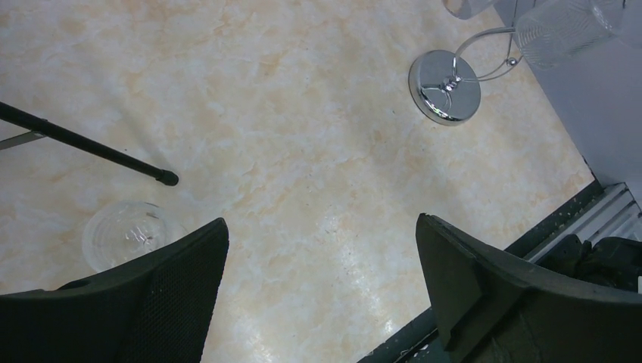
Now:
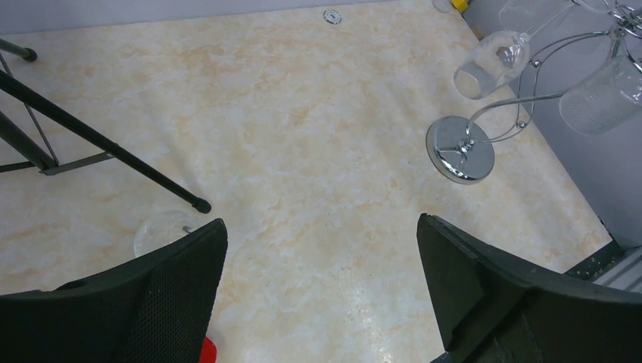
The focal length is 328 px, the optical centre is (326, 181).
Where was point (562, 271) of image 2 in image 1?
[545, 215]
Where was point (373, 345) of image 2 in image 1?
[362, 305]
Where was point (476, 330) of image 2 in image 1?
on the gripper
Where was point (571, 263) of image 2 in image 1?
[554, 206]
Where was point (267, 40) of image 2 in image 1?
out of view
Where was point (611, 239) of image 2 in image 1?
[593, 178]
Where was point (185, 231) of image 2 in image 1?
[153, 207]
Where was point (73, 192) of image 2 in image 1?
[10, 174]
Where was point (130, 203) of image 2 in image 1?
[84, 181]
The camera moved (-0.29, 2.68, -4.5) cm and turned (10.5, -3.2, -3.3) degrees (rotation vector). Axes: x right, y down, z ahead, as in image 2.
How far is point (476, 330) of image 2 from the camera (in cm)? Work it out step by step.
Same point in image 1: it moves with the camera, so can't triangulate
Depth ≈ 9.4 cm
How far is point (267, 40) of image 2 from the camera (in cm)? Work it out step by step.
Same point in image 1: out of view, so can't triangulate
Depth ≈ 63.4 cm
